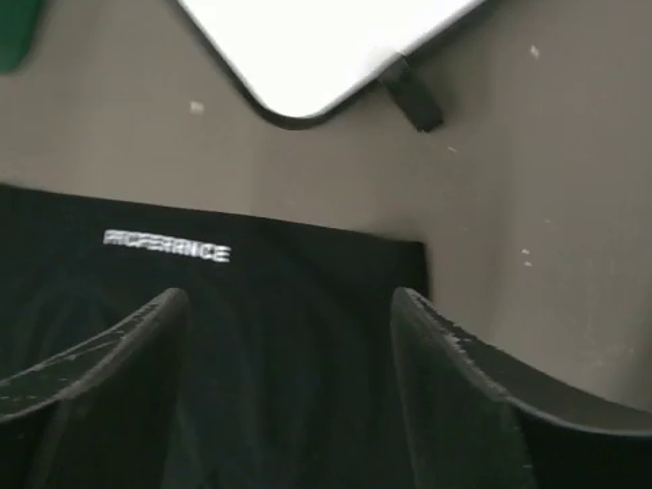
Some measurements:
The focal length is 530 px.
Operator: How far is the surface at 265,42 from me, looking through this camera? A rough figure will do. Use a full sentence.
Robot: The range from the camera to the surface at 265,42 is 0.21 metres.
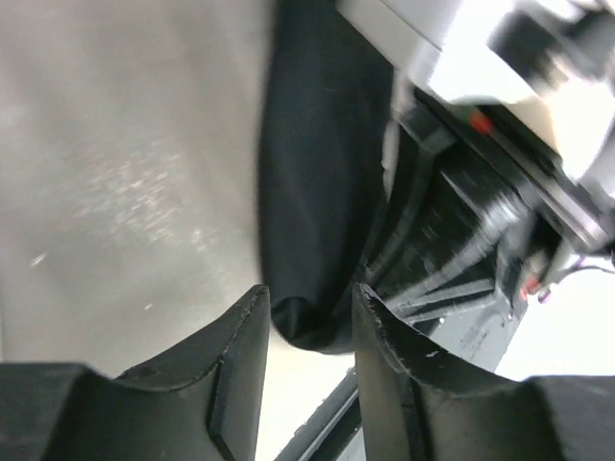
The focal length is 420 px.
Operator: How far is the surface at 344,165 from me, looking through this camera? A rough figure will do. Use a full sentence.
Robot: The range from the camera to the surface at 344,165 is 0.22 metres.
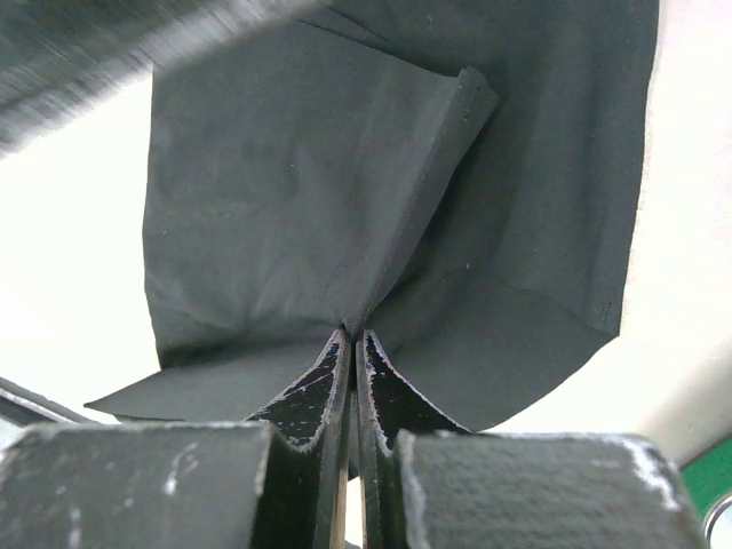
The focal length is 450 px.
Operator: How far is the surface at 284,65 from me, looking through this camera? A rough figure will do. Use a full sentence.
Robot: The range from the camera to the surface at 284,65 is 0.14 metres.
